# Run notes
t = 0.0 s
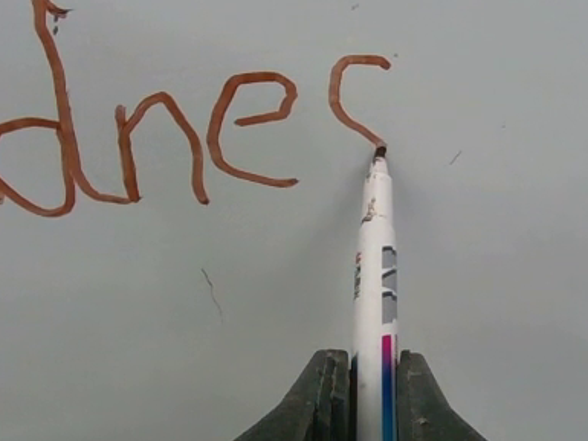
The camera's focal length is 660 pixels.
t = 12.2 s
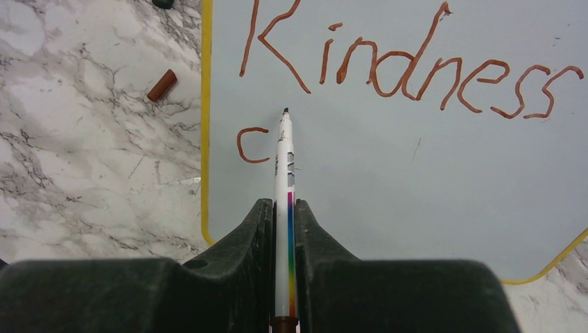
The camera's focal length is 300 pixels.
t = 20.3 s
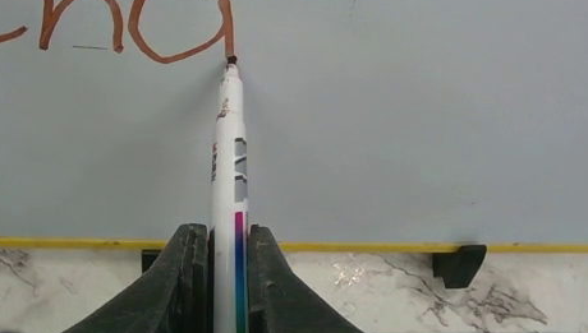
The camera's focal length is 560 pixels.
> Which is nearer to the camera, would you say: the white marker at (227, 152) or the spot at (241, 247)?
The spot at (241, 247).
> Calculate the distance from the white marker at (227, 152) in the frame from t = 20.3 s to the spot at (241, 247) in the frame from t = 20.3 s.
34mm.
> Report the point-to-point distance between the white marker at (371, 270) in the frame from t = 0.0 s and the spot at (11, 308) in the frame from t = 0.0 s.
124mm.
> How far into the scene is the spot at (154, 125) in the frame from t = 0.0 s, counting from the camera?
189mm.
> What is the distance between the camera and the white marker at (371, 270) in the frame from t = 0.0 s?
155mm.
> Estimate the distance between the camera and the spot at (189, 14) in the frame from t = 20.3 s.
182mm.
